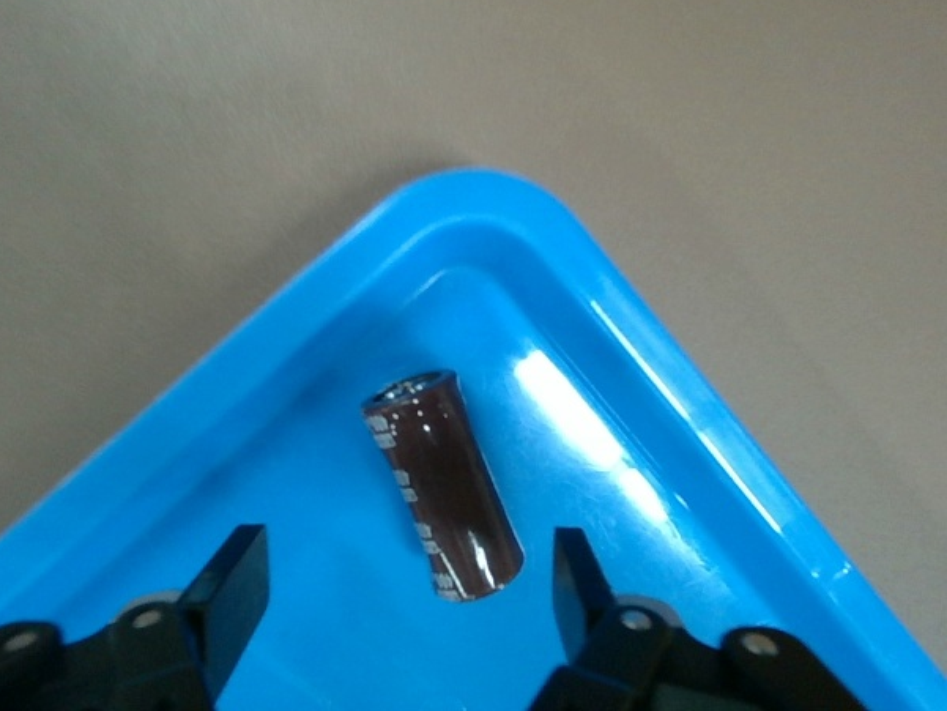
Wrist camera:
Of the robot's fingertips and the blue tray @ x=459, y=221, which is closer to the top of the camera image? The blue tray @ x=459, y=221 is nearer the top of the camera image than the robot's fingertips.
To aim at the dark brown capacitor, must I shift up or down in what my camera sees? It has to go up to point at the dark brown capacitor.
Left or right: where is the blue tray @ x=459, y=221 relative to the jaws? Easy: right.
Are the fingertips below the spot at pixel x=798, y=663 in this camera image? No.
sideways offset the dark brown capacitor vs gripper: Something like 0.9 cm right.
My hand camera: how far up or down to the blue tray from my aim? Shift 9.3 cm up to line up.
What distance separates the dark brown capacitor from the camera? Approximately 16.6 cm.
